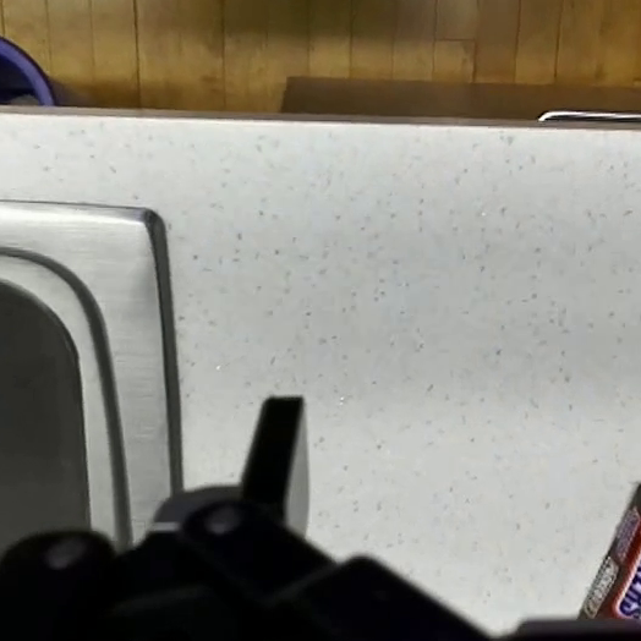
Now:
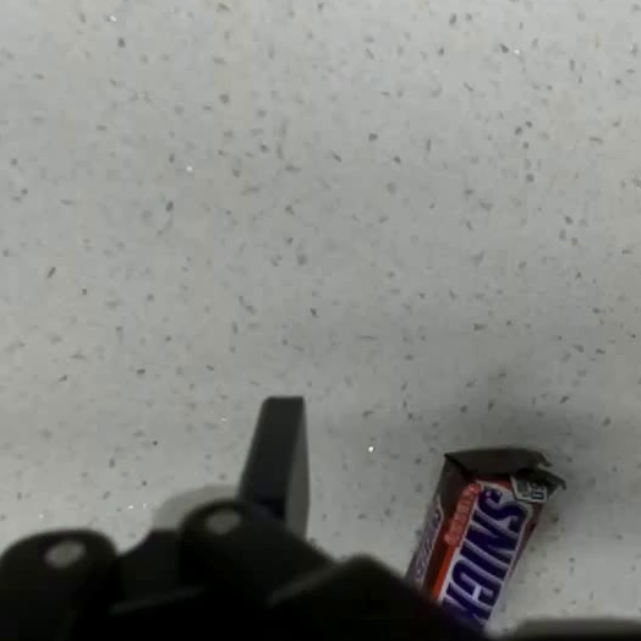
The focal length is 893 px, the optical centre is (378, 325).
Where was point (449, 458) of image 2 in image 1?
[639, 485]
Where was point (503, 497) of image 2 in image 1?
out of view
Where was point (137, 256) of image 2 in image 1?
[478, 378]
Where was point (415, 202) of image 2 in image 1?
[631, 348]
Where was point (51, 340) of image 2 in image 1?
[426, 423]
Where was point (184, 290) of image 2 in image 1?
[501, 396]
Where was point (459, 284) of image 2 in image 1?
out of view
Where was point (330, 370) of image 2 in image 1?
[577, 437]
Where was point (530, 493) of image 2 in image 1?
out of view
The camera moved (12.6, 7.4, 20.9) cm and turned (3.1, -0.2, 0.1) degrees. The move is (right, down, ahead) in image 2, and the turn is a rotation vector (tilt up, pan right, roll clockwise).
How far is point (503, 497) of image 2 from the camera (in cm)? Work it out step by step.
In image 1: out of view, so can't triangulate
Estimated depth ≈ 26.8 cm
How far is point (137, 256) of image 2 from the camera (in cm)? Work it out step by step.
In image 1: (478, 378)
Lens distortion: small
With the camera's turn undone = (478, 378) rotated by (-3.1, 0.2, -0.1) degrees = (482, 427)
Parallax in x = 482 - 137 = 345 px
Pixels from centre = 482 - 378 = 104 px
Depth = (focal length · move right - pixels from centre · move ahead) / parallax = (893 · 12.6 - 104 · 20.9) / 345 = (11251.8 - 2173.6) / 345 = 9078.2 / 345 = 26.3 cm
